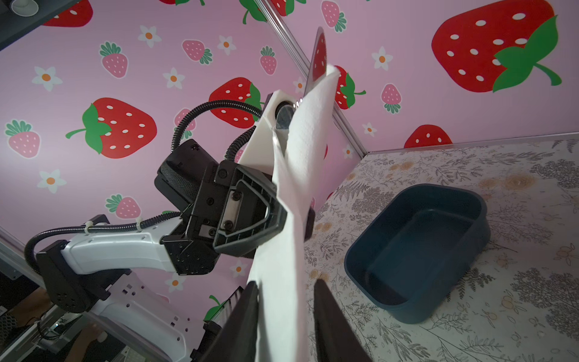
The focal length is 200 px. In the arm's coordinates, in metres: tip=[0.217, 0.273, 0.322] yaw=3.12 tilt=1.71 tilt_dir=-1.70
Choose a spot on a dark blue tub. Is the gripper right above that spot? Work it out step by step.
Dark blue tub: at (411, 255)
Going straight down, the gripper lands at: (284, 292)
Gap right in the picture ≈ 0.091 m
Gap up in the picture ≈ 0.268 m
Picture right, in the arm's axes = (cos(yaw), sin(yaw)) = (cos(3.12), sin(3.12)) = (-1.000, 0.022)
Picture up, in the arm's axes = (-sin(yaw), cos(yaw)) = (-0.022, -1.000)
Move = gap right × picture right + gap up × picture up = 0.091 × (-1.000, 0.022) + 0.268 × (-0.022, -1.000) = (-0.097, -0.266) m
Goal = tip + move = (0.217, 0.273) + (-0.097, -0.266) = (0.120, 0.007) m
Distance to move = √((-0.097)² + (-0.266)²) = 0.283 m
Lined up (within 0.02 m)? 0.283 ≥ 0.02, so no
